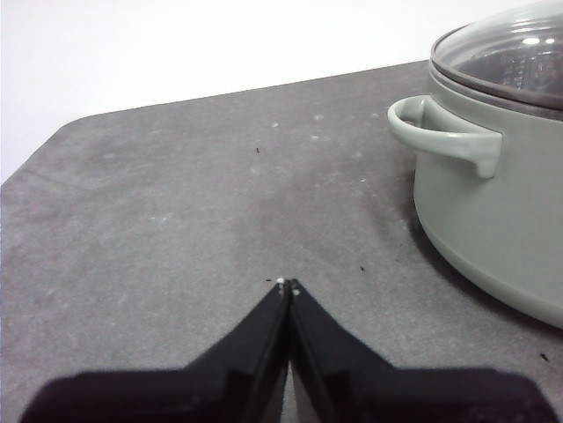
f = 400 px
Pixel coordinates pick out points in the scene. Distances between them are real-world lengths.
Operator: Distance of pixel x=356, y=290 relative to pixel x=548, y=347? Round it. Say it as you would aloud.
Robot: Twelve centimetres.
Operator: Give the depth of pixel x=440, y=175 relative to the camera. Round it. Say it as you would aloud.
Robot: Twenty-five centimetres.
Operator: Depth of pixel x=33, y=301 from the viewer? Round it. Say it as you would aloud.
Robot: Thirty-three centimetres.
Operator: How far is pixel x=366, y=206 from where the picture was taken? Round it. Say it as you would aloud.
Robot: Thirty-eight centimetres.
Operator: How far away from the viewer does pixel x=478, y=115 sit? Round it. Say it as you would aloud.
Robot: Twenty-one centimetres.
Operator: Identify whichever of pixel x=356, y=290 and pixel x=548, y=347 lies farther from the camera.
Robot: Pixel x=356, y=290.
